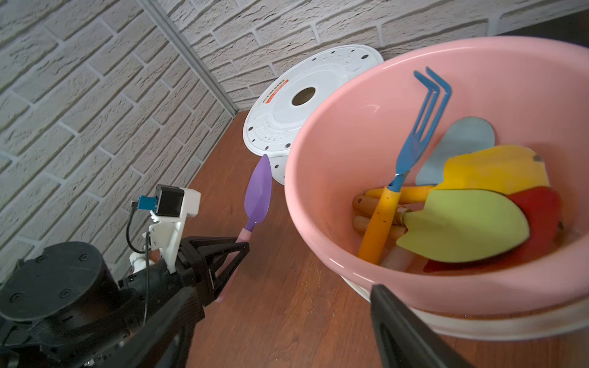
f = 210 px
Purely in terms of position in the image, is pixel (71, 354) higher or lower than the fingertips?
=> Lower.
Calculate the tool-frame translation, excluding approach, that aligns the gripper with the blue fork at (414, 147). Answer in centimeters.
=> 13.3 centimeters to the right / 2.1 centimeters up.
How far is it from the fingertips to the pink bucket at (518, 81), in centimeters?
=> Approx. 23.2 centimeters.
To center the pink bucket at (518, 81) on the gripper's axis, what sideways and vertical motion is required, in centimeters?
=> 18.4 centimeters to the right / 8.1 centimeters up.
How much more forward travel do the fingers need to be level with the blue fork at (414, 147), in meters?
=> Approx. 0.144 meters.
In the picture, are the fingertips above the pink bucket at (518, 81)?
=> No.
